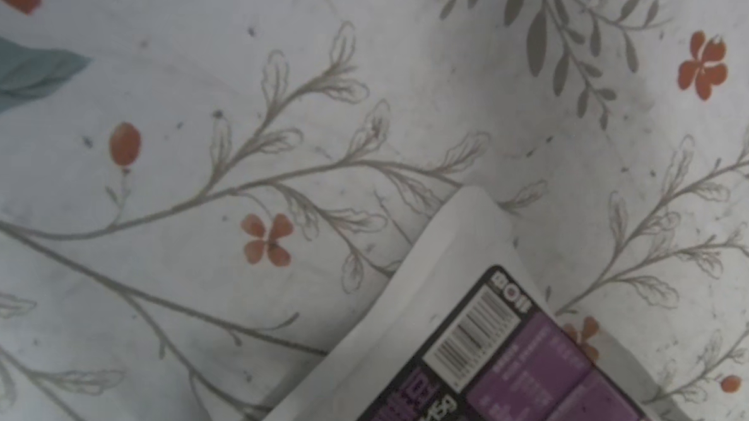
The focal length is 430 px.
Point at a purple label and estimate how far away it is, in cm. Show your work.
Position in the image: (542, 364)
Endpoints: (488, 420), (567, 337)
Apparent size = √((567 − 488)² + (420 − 337)²) = 115 px
Actual size ≈ 2.6 cm
Depth = focal length × actual size / apparent size = 430 × 2.6 / 115 = 9.7 cm
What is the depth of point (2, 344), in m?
0.086
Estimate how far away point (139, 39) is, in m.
0.084
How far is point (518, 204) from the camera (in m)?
0.108
